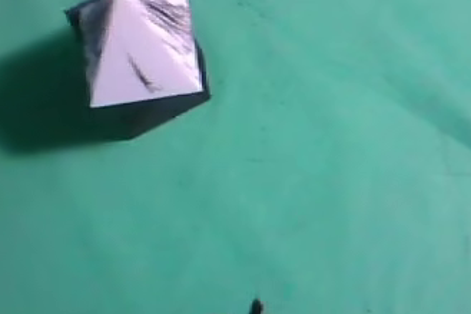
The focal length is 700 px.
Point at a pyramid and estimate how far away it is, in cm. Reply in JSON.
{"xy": [143, 56], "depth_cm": 36.4}
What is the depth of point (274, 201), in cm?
43.6
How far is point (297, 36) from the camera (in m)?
0.481
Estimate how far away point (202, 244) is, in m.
0.421
